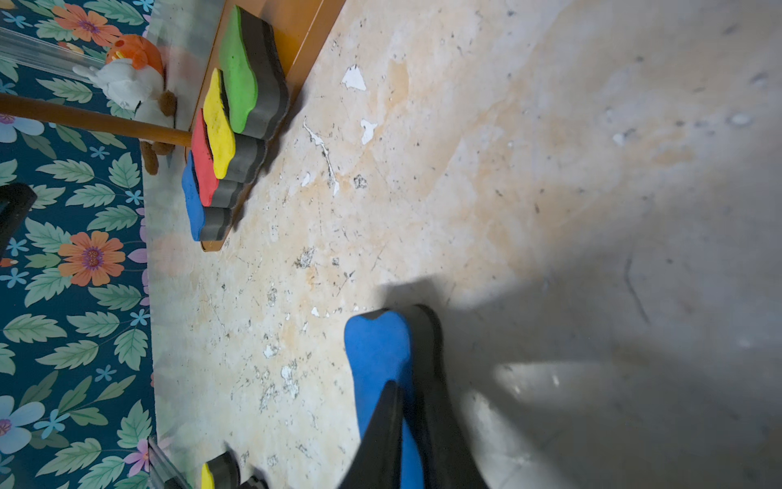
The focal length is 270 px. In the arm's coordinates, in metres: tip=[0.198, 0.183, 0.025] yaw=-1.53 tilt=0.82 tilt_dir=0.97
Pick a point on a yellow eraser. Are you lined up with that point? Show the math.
Yellow eraser: at (218, 126)
Going straight down, the gripper lands at: (404, 394)
Error right in the picture ≈ -0.150 m
Error up in the picture ≈ 0.117 m
Picture right, in the arm's axes = (cos(yaw), sin(yaw)) = (cos(-1.53), sin(-1.53)) = (0.041, -0.999)
Picture up, in the arm's axes = (-sin(yaw), cos(yaw)) = (0.999, 0.041)
Move = error right · picture right + error up · picture up = -0.150 · (0.041, -0.999) + 0.117 · (0.999, 0.041) = (0.111, 0.155) m
Target = tip + move = (0.198, 0.183) + (0.111, 0.155) = (0.309, 0.338) m
Length of the move = √(0.111² + 0.155²) = 0.191 m
Lined up (within 0.02 m)? 0.191 ≥ 0.02, so no
